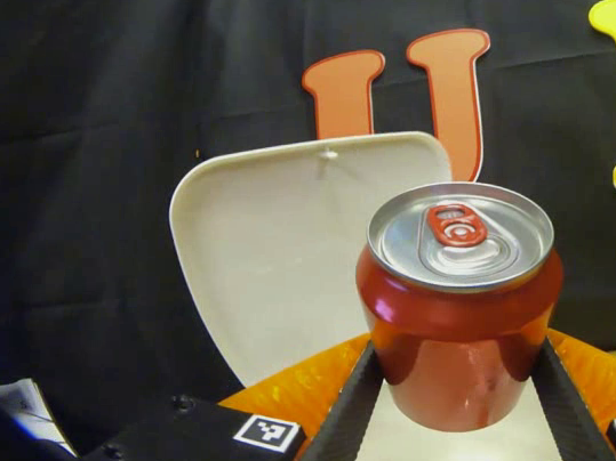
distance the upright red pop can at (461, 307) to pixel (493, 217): 32 millimeters
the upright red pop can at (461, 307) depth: 84 millimeters
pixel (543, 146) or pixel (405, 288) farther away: Pixel (543, 146)
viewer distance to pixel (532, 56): 346 millimeters
